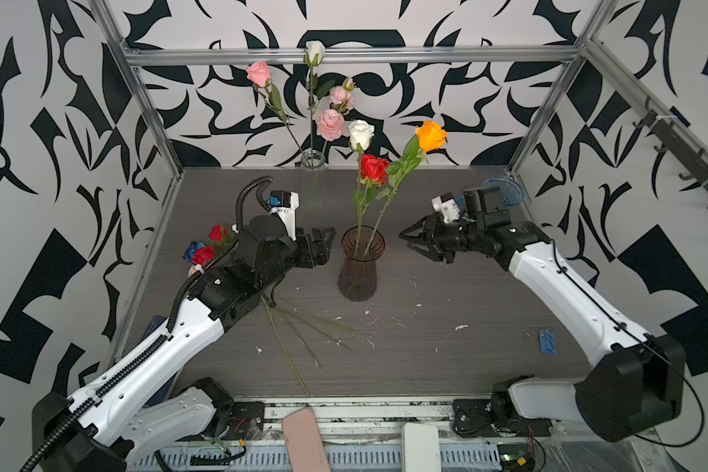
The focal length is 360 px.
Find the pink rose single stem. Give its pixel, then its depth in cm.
(258, 73), 85.2 cm
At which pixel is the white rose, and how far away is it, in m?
(314, 50), 0.895 m
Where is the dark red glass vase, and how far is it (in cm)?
(358, 279), 94.6 cm
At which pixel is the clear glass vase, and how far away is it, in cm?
(314, 193), 106.2 cm
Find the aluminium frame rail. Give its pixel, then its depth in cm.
(137, 57), 95.3 cm
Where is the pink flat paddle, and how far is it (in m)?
(310, 464), 0.683 m
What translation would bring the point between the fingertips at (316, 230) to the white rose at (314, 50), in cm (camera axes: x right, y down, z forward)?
-1.1, -44.0, 15.5
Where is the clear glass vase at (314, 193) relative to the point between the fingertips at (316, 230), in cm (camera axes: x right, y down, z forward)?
-1.9, -8.6, 32.1
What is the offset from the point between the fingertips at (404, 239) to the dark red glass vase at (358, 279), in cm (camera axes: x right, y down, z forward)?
-9.4, 12.1, 14.5
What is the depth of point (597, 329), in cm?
44.5
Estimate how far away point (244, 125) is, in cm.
116.9
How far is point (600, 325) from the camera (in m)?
0.447
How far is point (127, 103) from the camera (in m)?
1.009
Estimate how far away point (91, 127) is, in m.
0.851
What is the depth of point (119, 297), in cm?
95.1
